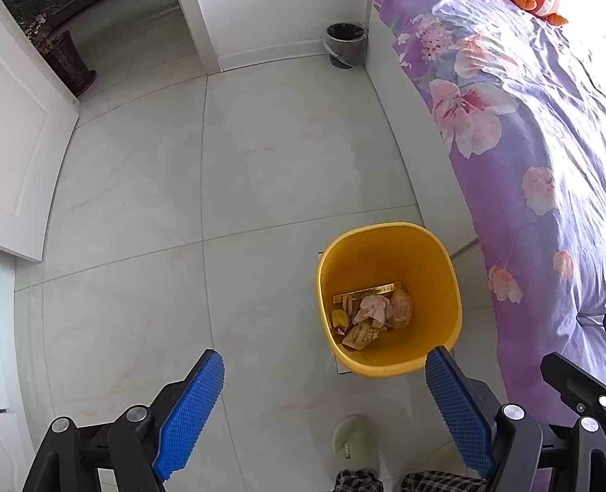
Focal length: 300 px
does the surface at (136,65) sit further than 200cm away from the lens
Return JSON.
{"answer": false}

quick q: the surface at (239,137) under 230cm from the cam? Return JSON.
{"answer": true}

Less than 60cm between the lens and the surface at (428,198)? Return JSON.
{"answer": false}

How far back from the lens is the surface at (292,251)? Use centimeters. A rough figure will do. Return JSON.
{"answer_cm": 83}

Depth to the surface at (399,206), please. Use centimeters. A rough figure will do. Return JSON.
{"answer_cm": 85}

